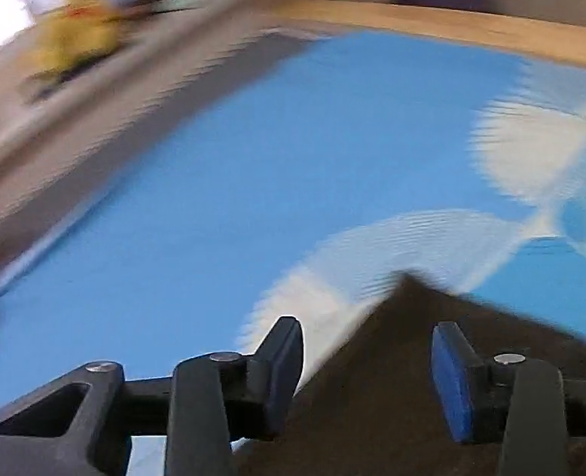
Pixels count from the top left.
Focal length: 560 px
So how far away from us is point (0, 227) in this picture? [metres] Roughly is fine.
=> The depth is 1.14 metres.
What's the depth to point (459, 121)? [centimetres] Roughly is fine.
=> Roughly 60 centimetres.
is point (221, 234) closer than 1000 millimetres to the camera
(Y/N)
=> Y
